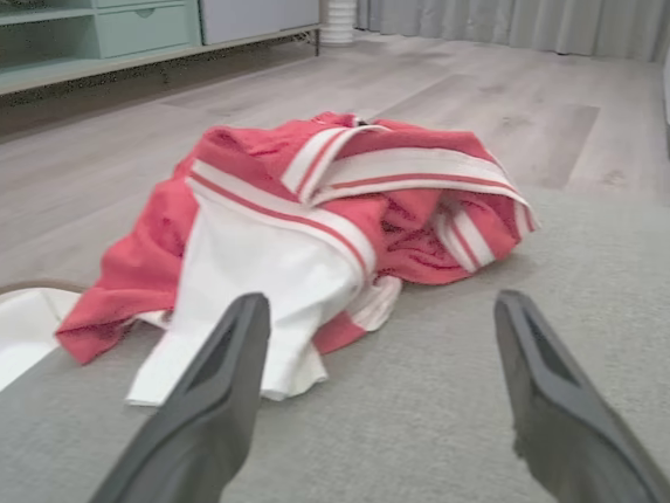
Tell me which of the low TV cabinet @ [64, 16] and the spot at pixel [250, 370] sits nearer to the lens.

the spot at pixel [250, 370]

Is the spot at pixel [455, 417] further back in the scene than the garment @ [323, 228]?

no

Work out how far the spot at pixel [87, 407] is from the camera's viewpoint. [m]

0.265 metres

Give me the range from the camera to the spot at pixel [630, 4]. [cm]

319.5 centimetres

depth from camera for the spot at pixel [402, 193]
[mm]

309 millimetres

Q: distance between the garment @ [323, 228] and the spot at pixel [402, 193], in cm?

5.5 centimetres

